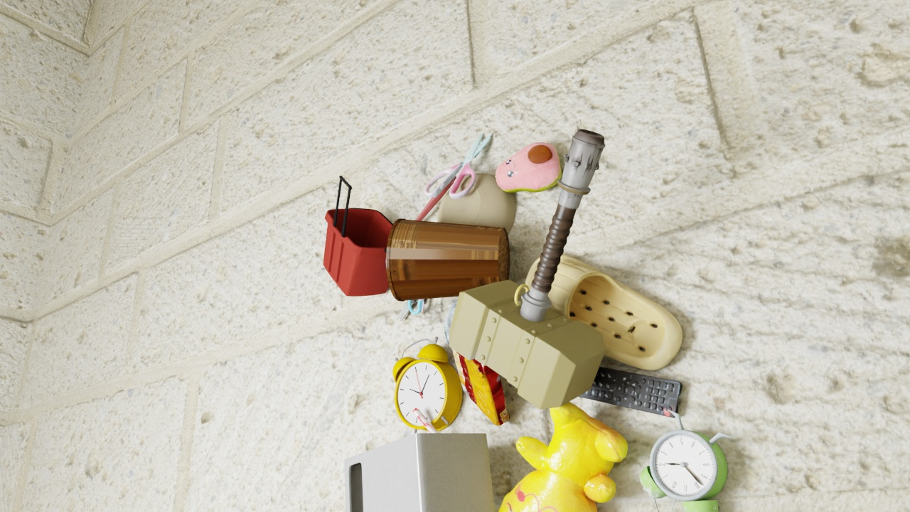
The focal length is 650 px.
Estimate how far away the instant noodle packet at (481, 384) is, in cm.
94.6
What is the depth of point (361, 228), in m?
1.100
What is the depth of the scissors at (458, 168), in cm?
112.5
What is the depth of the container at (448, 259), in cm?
101.8
